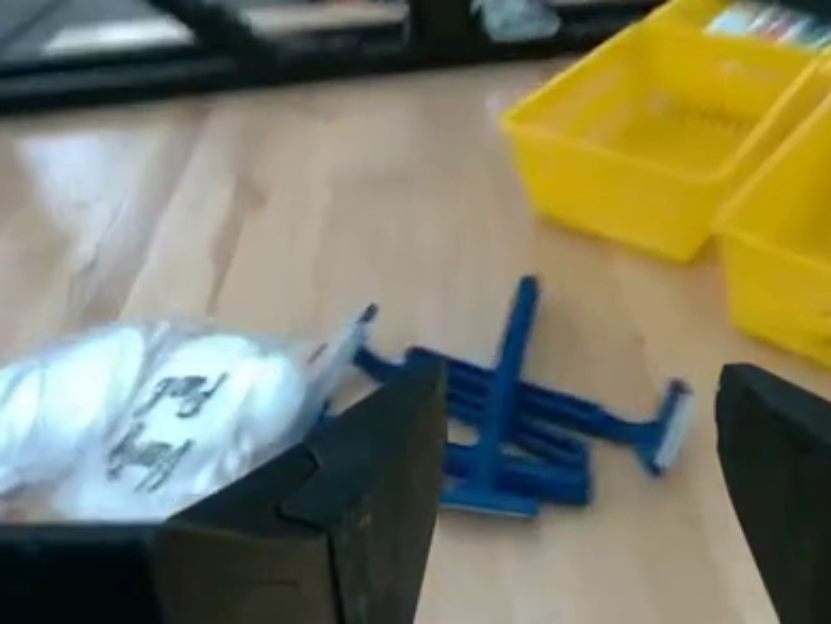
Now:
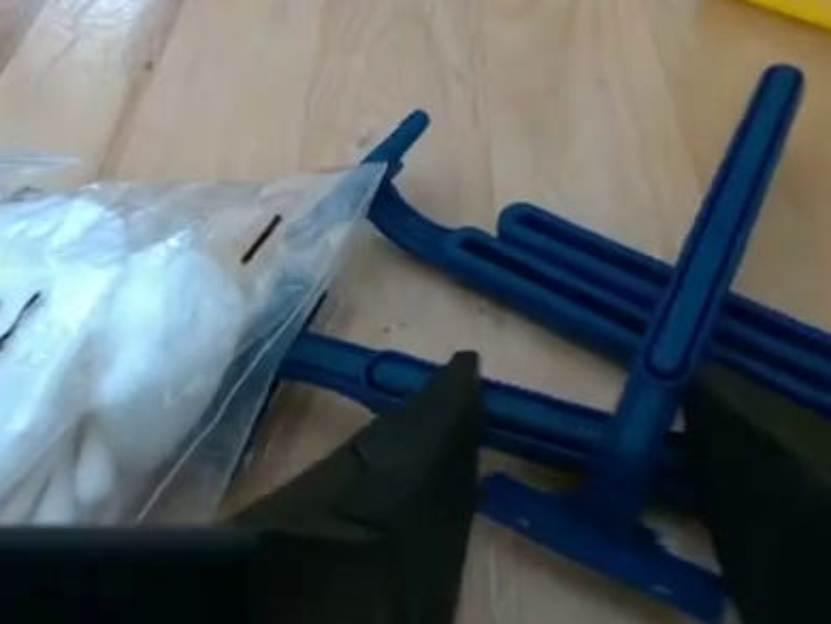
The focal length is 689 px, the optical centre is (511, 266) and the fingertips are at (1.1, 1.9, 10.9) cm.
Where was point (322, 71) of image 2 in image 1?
[324, 266]
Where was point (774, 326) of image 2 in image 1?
[542, 388]
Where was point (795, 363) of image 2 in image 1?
[547, 405]
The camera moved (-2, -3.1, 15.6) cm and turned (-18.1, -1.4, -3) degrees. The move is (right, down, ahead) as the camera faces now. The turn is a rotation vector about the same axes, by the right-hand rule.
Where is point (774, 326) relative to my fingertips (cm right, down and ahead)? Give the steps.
In image 1: (542, 388)
Lens distortion: small
Without the rotation = (542, 388) rotated by (18.1, 1.4, 3) degrees = (558, 170)
Parallax in x = 558 - 774 = -216 px
Pixels from centre = 558 - 511 = 47 px
Depth = (focal length * move right - pixels from centre * move ahead) / parallax = (689 * (-2) - 47 * 15.6) / (-216) = (-1378 - 733.2) / (-216) = -2111.2 / (-216) = 9.8 cm
Right of the camera = (x - centre x) * depth / focal length = (774 - 511) * 9.8 / 689 = 3.7 cm
Down from the camera = (y - centre y) * depth / focal length = (326 - 266) * 9.8 / 689 = 0.9 cm
Offset = (right, down, depth) - fingertips = (3.7, 0.9, 9.8) - (1.1, 1.9, 10.9) = (2.6, -1.0, -1.1) cm
Between the fingers? maybe
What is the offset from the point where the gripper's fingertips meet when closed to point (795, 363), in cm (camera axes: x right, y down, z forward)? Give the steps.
In image 1: (547, 405)
Lens distortion: small
Without the rotation = (547, 405) rotated by (18.1, 1.4, 3) degrees = (562, 187)
Parallax in x = 562 - 795 = -233 px
Pixels from centre = 562 - 511 = 51 px
Depth = (focal length * move right - pixels from centre * move ahead) / parallax = (689 * (-2) - 51 * 15.6) / (-233) = (-1378 - 795.6) / (-233) = -2173.6 / (-233) = 9.3 cm
Right of the camera = (x - centre x) * depth / focal length = (795 - 511) * 9.3 / 689 = 3.8 cm
Down from the camera = (y - centre y) * depth / focal length = (363 - 266) * 9.3 / 689 = 1.3 cm
Offset = (right, down, depth) - fingertips = (3.8, 1.3, 9.3) - (1.1, 1.9, 10.9) = (2.7, -0.6, -1.6) cm
Between the fingers? maybe
